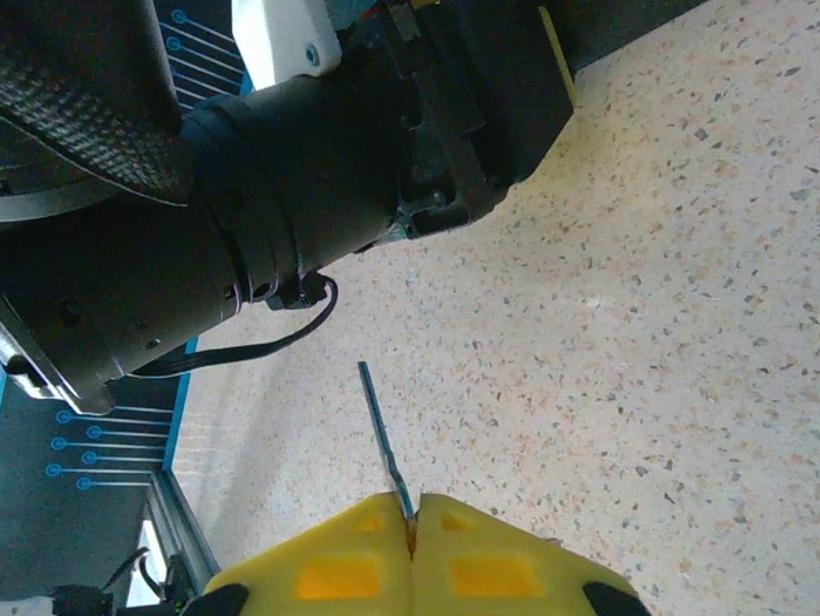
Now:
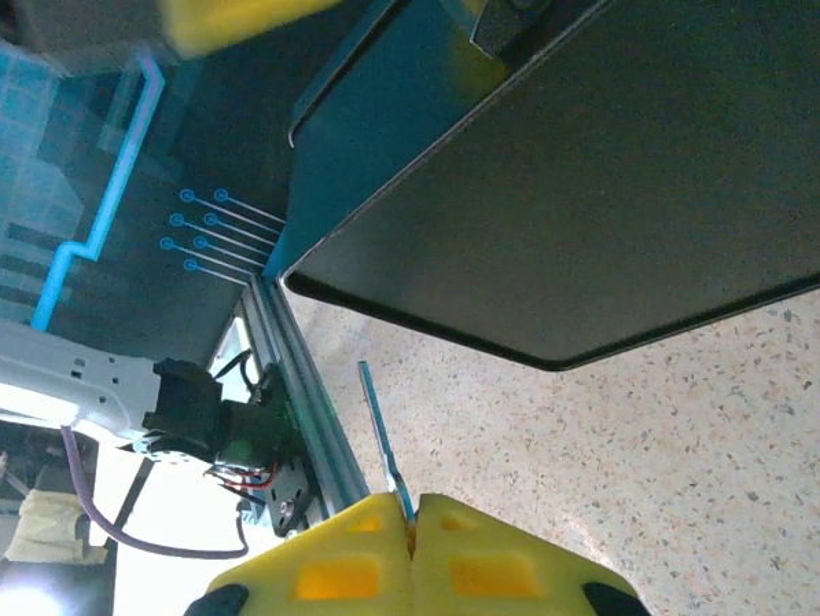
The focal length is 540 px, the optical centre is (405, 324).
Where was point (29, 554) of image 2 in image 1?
out of view
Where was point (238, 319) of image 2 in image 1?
[146, 522]
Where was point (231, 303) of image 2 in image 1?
[137, 508]
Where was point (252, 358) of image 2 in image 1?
[155, 555]
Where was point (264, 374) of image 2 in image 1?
[168, 569]
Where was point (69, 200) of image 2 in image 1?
out of view
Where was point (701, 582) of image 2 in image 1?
hidden
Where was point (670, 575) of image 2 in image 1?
out of view
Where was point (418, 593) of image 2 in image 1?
on the gripper
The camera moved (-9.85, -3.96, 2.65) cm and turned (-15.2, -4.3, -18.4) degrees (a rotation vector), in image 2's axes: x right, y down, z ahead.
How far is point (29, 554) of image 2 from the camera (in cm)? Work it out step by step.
Match in image 1: out of view, so can't triangulate
Depth by eye: about 274.2 cm
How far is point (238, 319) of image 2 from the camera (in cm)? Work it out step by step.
Match in image 1: (146, 522)
Lens distortion: small
With the camera's turn undone = (146, 522) rotated by (15.2, 4.3, 18.4) degrees = (179, 292)
Parallax in x = 179 - 238 = -59 px
Pixels from centre = 179 - 405 = -226 px
Depth = (focal length * move right - pixels from centre * move ahead) / parallax = (540 * (-9.85) - (-226) * 2.65) / (-59) = (-5319 - (-598.9)) / (-59) = -4720.1 / (-59) = 80.0 cm
